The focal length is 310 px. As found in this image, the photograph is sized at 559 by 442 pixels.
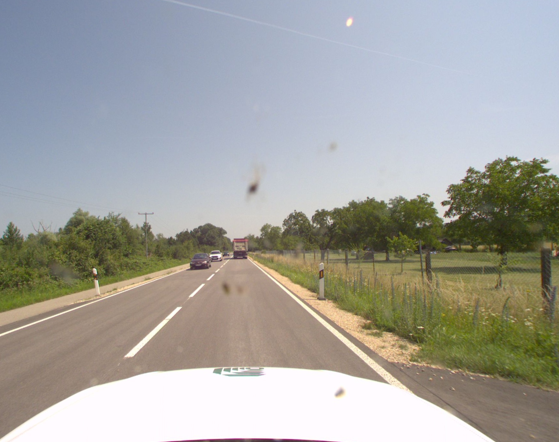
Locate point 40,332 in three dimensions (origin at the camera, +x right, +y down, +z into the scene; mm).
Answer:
(-5052, 2292, 5759)

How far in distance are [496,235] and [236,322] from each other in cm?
2764

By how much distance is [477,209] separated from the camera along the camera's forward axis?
27.0 meters

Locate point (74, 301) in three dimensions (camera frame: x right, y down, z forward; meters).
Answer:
(-8.31, 3.18, 11.34)

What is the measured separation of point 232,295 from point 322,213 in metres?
33.8

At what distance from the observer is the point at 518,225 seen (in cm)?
2568

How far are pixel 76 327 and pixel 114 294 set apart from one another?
5.80 m

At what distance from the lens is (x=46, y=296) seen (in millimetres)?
12108

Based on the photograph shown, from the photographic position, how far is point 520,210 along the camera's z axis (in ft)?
88.3

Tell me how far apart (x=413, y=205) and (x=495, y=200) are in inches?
671

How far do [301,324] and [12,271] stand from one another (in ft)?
44.2

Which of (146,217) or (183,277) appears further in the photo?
(146,217)

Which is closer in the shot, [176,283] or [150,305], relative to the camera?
[150,305]

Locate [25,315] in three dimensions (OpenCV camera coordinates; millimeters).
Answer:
(-8033, 2914, 8614)

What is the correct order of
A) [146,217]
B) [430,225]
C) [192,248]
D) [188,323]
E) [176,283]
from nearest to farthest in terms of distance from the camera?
[188,323] → [176,283] → [430,225] → [192,248] → [146,217]

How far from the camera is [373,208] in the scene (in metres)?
44.0

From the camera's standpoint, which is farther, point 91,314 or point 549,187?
point 549,187

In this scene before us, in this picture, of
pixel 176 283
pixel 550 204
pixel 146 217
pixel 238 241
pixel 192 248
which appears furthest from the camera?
pixel 146 217

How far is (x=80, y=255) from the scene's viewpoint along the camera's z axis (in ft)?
54.9

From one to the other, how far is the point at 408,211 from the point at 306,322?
3990 cm

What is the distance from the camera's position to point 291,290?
11.8 metres

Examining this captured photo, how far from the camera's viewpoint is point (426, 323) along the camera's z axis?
5649 millimetres

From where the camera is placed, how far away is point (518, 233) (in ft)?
84.7
